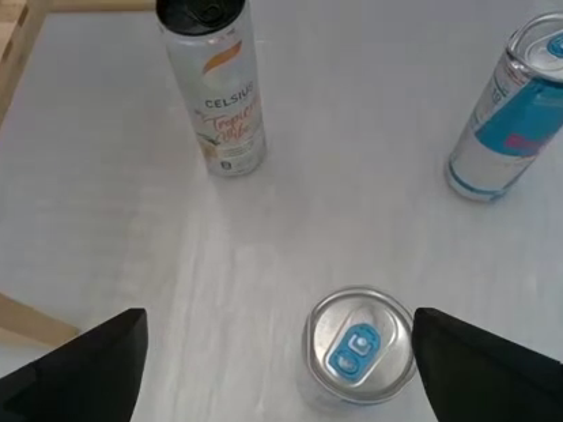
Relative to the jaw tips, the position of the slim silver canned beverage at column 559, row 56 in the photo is higher.
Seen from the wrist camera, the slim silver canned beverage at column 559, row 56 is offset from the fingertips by 0.166 m to the right.
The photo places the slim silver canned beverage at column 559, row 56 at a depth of 0.237 m.
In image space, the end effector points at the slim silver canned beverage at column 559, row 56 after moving up.
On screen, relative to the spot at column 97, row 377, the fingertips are higher.
